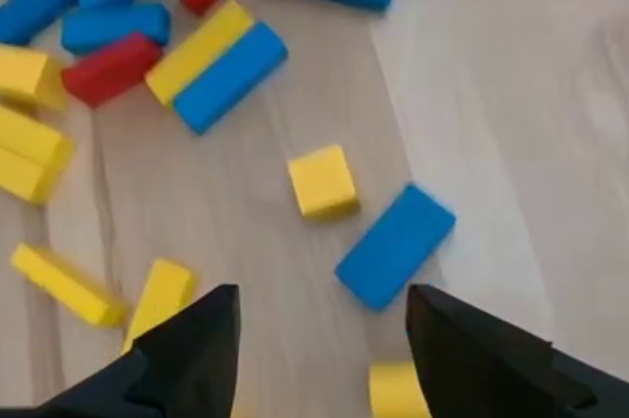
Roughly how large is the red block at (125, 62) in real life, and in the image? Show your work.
True size: about 6.4 cm
Opposite edges: (71, 93), (157, 44)
Size in the image = sqrt((157 - 71)^2 + (93 - 44)^2) = 99 px
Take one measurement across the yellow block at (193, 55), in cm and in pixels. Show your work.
True size: about 7.6 cm
Opposite edges: (154, 92), (243, 9)
Size in the image = sqrt((243 - 154)^2 + (92 - 9)^2) = 122 px
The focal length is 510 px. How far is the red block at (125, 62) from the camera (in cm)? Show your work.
Depth = focal length * true size / size in the image = 510 * 6.4 / 99 = 33.0 cm
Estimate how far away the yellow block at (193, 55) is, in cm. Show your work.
Depth = focal length * true size / size in the image = 510 * 7.6 / 122 = 31.8 cm
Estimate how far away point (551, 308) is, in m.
0.25
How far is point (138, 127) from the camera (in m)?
0.33
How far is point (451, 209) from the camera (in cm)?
27.1
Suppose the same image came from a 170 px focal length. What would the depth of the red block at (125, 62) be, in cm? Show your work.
Depth = focal length * true size / size in the image = 170 * 6.4 / 99 = 11.0 cm
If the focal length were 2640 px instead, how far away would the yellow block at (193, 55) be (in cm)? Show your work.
Depth = focal length * true size / size in the image = 2640 * 7.6 / 122 = 164.5 cm
